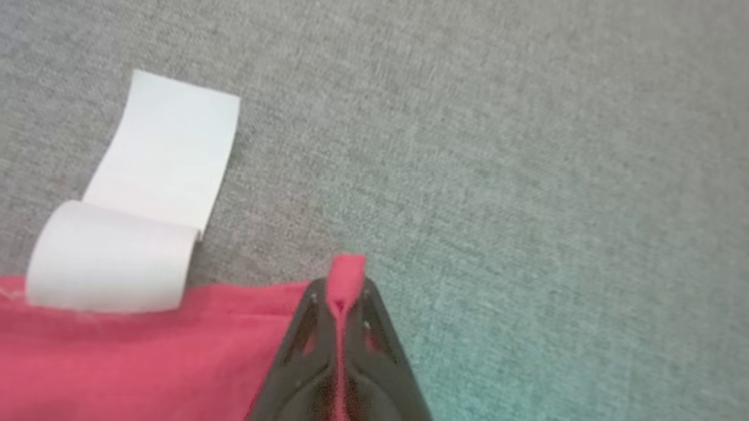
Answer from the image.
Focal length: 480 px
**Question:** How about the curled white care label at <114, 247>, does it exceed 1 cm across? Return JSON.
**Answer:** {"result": true}

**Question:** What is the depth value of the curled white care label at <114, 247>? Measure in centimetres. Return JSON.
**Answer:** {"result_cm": 8.9}

